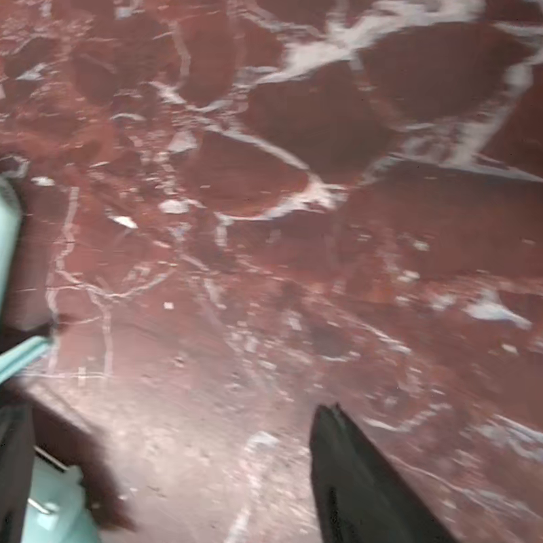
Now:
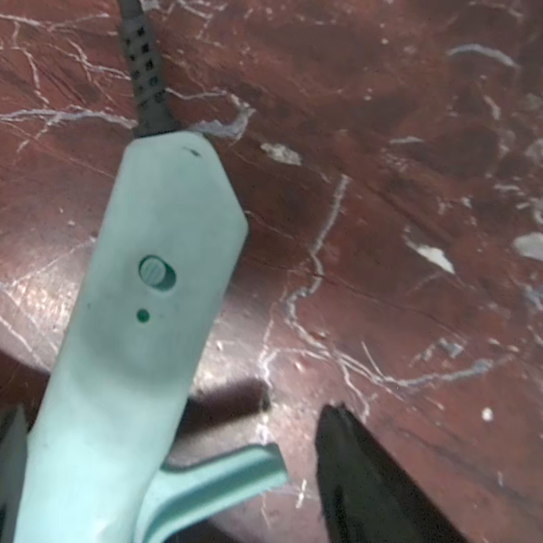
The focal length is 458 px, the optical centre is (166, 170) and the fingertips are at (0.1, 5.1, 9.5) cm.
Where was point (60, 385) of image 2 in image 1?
out of view
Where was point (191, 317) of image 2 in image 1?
out of view
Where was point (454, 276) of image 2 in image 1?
[136, 230]
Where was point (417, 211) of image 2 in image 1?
[111, 199]
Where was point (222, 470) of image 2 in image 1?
[19, 351]
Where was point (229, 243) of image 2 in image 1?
out of view
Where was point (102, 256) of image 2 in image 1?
out of view
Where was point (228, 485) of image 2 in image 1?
[20, 357]
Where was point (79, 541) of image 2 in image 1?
out of view
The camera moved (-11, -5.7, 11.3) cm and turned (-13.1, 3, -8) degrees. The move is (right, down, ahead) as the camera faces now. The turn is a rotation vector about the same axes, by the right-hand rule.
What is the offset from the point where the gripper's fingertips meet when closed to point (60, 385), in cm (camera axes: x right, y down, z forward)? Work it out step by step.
In image 1: out of view, so can't triangulate
Depth: about 11.8 cm
Right of the camera: about -2.7 cm
Down from the camera: about 5.2 cm
From the fingertips = (right, down, depth) - fingertips = (-2.7, 5.2, 11.8) - (0.1, 5.1, 9.5) = (-2.8, 0.1, 2.3) cm
Would the fingertips close on that exact spot? no
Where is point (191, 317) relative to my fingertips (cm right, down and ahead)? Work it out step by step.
In image 1: out of view, so can't triangulate
Depth: about 11.1 cm
Right of the camera: about 0.6 cm
Down from the camera: about 3.3 cm
From the fingertips = (right, down, depth) - fingertips = (0.6, 3.3, 11.1) - (0.1, 5.1, 9.5) = (0.5, -1.8, 1.6) cm
Would the fingertips close on that exact spot? no
